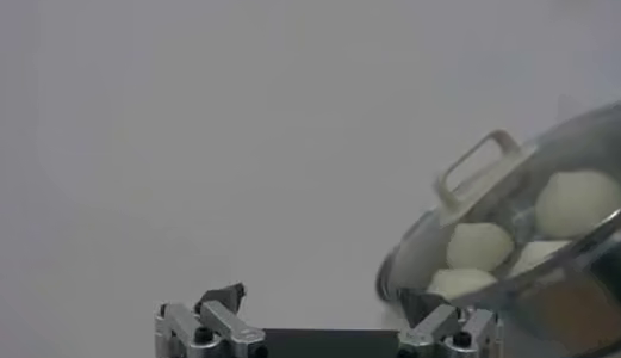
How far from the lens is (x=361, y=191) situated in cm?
72.4

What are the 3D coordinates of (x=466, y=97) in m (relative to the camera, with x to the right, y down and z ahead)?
(0.285, -0.148, 0.722)

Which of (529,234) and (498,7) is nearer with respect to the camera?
(529,234)

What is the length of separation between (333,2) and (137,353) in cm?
72.6

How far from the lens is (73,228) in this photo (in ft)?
2.297

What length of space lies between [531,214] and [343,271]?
0.345m

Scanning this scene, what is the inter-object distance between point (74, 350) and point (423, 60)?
0.824 meters

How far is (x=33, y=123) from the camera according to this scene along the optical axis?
70.5cm

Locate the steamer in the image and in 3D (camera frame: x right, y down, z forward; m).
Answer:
(591, 298), at (0.206, 0.087, 0.282)

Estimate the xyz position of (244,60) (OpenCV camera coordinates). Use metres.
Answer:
(-0.118, -0.212, 0.714)

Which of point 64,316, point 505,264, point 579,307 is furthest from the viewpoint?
point 64,316

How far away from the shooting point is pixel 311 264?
2.349 feet

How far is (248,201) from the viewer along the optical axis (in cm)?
71.6

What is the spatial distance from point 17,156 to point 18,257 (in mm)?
181

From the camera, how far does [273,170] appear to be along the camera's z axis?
71.7 cm

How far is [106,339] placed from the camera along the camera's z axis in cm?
69.1

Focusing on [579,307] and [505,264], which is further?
[505,264]

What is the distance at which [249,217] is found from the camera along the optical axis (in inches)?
28.17
